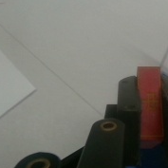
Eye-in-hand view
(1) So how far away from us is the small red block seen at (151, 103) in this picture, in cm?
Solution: Roughly 8.9 cm.
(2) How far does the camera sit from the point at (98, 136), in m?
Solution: The camera is 0.066 m from the point at (98, 136).
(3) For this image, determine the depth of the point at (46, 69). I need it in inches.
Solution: The depth is 8.7 in.
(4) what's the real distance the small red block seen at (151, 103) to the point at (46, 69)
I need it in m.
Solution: 0.149 m
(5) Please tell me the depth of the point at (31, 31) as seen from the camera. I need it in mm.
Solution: About 252 mm.
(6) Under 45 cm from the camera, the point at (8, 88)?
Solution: yes
